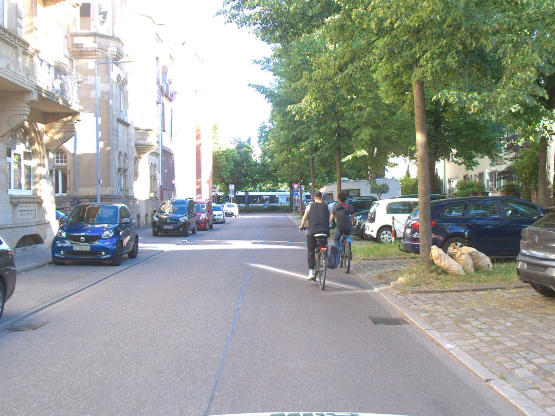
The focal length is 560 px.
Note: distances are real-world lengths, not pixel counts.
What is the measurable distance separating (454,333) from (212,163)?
2691 inches

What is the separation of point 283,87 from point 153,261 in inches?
537

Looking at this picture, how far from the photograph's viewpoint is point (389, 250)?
15.6 m

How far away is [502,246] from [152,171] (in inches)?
1078

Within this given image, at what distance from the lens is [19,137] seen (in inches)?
664

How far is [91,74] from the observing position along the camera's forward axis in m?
25.8

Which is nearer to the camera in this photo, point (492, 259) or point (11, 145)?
point (492, 259)

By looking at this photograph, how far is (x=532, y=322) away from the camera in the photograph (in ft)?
22.2

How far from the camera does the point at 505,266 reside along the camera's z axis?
35.9 ft

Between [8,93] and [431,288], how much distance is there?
1158 cm

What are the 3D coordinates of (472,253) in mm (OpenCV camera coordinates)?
(3763, 831, 10729)

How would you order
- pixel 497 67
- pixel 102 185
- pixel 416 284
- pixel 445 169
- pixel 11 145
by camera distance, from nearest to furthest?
pixel 497 67 → pixel 416 284 → pixel 11 145 → pixel 102 185 → pixel 445 169

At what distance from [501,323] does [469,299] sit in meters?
1.72

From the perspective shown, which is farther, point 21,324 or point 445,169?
point 445,169

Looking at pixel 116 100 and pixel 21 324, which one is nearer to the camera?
pixel 21 324

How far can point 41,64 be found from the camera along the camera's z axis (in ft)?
50.1

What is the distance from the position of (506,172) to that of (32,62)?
1052 inches

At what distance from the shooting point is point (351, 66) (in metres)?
9.62

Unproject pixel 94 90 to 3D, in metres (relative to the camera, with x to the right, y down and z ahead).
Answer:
(-8.40, -5.14, 25.81)

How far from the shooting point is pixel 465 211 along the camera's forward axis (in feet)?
41.9

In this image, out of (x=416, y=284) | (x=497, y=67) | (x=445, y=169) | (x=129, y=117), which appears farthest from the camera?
(x=445, y=169)

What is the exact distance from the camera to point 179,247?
20248 millimetres

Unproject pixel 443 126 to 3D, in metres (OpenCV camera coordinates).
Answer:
(8.77, -4.12, 29.51)
